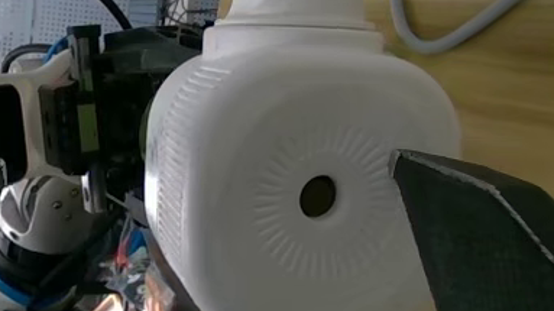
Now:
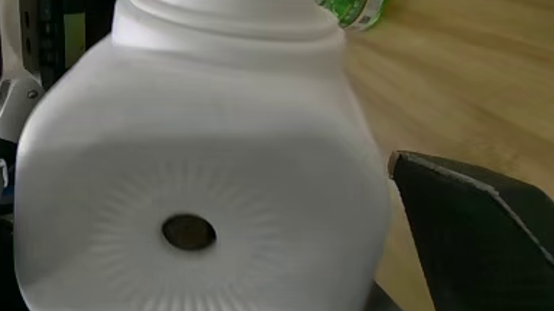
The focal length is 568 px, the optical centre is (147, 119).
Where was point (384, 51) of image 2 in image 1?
hidden
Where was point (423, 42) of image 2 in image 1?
hidden
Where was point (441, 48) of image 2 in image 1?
[461, 125]
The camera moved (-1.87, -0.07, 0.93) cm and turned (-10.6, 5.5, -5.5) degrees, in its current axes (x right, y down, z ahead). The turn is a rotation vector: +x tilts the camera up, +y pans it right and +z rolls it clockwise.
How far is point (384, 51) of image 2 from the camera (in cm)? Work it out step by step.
Match in image 1: hidden, so can't triangulate
Depth by eye ≈ 35.2 cm
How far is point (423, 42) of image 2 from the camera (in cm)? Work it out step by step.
Match in image 1: hidden, so can't triangulate
Depth by eye ≈ 32.4 cm
